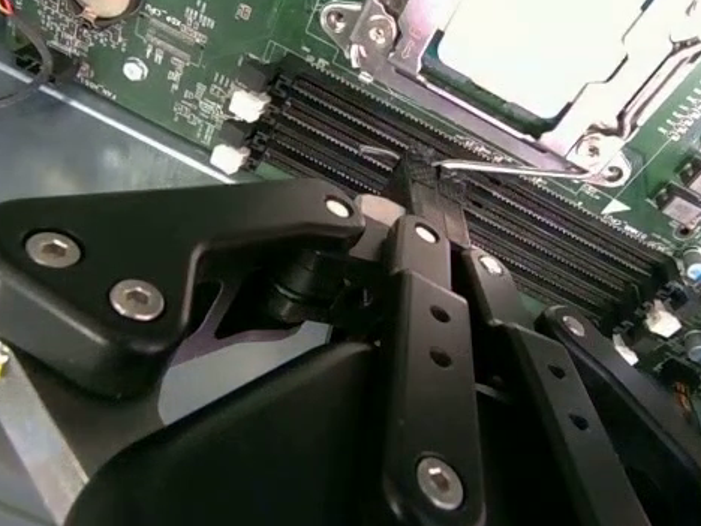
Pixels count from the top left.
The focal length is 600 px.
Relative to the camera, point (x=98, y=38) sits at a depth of 0.187 metres.
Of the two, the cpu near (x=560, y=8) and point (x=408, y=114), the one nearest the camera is the cpu near (x=560, y=8).
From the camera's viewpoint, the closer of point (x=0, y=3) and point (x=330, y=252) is point (x=330, y=252).
